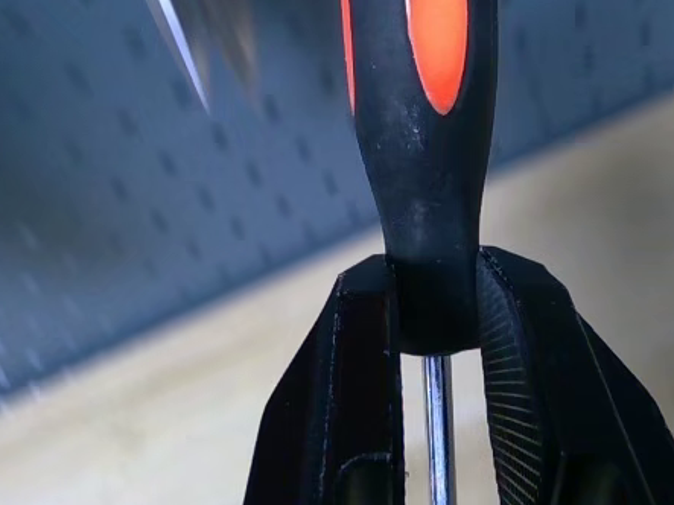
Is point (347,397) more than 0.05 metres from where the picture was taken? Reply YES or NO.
YES
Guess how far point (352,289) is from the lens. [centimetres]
8.6 centimetres
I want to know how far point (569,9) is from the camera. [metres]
0.239 metres
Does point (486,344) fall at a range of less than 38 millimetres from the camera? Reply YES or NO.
NO
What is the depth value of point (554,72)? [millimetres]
264 millimetres
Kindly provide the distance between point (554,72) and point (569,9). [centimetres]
3.2 centimetres
